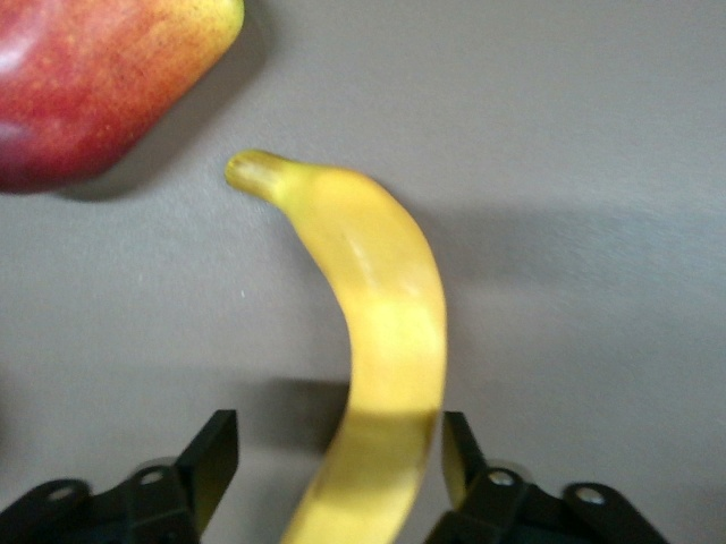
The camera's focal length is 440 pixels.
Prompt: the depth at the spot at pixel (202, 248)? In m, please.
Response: 0.183 m

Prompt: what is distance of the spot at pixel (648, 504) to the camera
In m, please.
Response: 0.193 m

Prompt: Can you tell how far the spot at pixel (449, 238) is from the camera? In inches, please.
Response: 7.2 in

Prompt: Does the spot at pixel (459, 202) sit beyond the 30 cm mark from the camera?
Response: No

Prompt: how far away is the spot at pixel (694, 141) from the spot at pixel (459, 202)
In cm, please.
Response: 9.7 cm

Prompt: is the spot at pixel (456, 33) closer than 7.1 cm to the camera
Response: No

